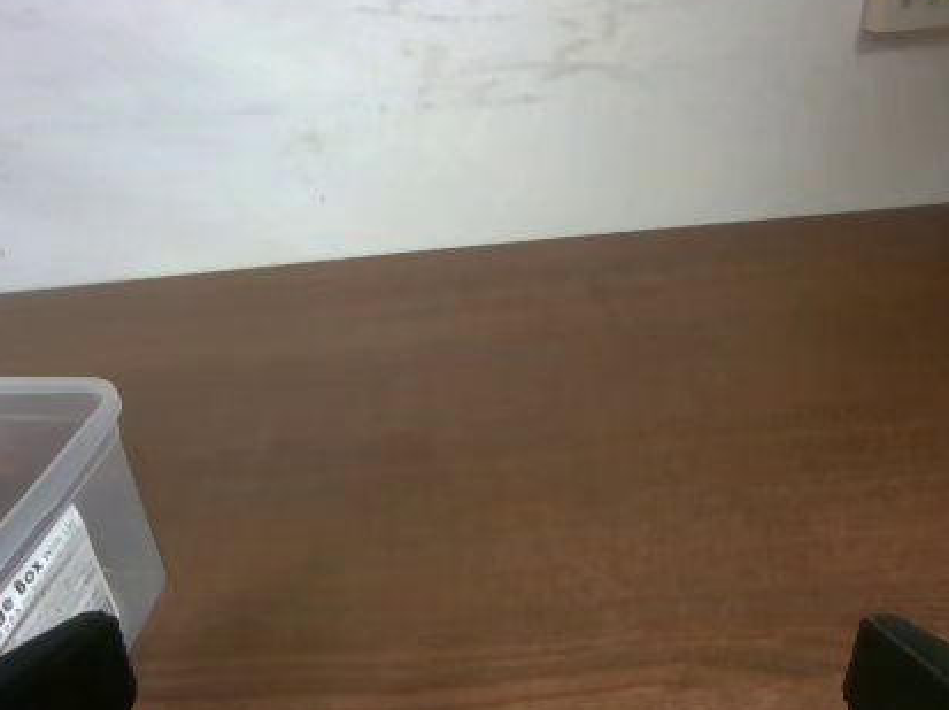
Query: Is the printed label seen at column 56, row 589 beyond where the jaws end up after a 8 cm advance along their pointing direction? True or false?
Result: True.
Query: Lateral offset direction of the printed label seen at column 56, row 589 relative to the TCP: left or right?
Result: The side of the gripper that the printed label seen at column 56, row 589 is on is the left.
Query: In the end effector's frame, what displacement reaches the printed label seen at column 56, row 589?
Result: In the end effector's own frame, reaching the printed label seen at column 56, row 589 takes a move of 14.5 cm to the left, 9.7 cm down and 12.4 cm forward.
